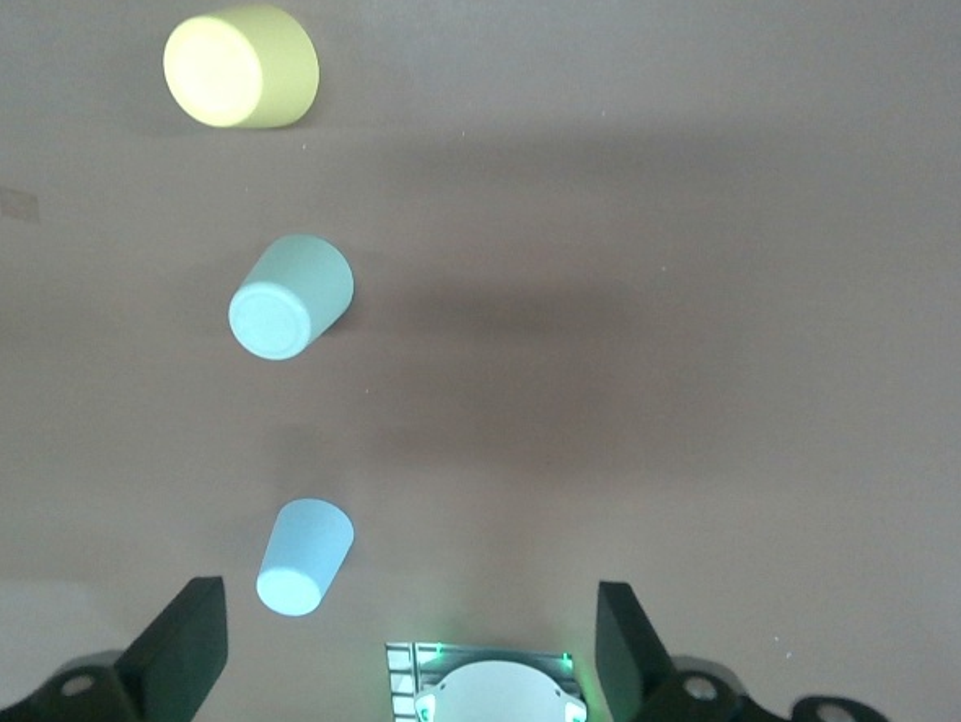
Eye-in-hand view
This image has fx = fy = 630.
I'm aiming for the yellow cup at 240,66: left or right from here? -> Left.
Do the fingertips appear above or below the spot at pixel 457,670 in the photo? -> Above.
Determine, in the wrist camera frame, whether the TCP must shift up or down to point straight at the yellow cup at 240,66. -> Up.
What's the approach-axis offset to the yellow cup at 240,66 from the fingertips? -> 20.8 cm.
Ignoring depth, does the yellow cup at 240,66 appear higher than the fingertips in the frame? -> Yes.
